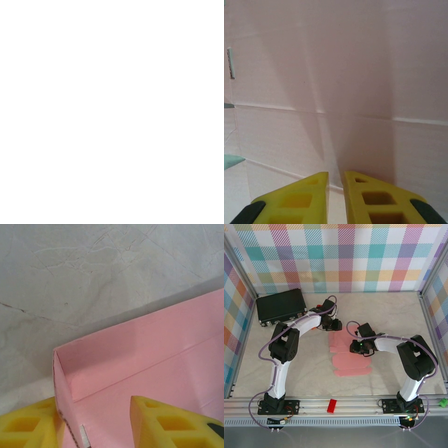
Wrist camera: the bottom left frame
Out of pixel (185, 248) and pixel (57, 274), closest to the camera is pixel (57, 274).
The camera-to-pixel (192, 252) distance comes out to 5.8 inches.
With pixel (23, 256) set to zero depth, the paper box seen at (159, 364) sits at 1.8 inches.
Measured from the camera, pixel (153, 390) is 5.6 inches away.
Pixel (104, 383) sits 4.9 inches from the camera.
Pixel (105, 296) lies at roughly 4.7 inches from the camera.
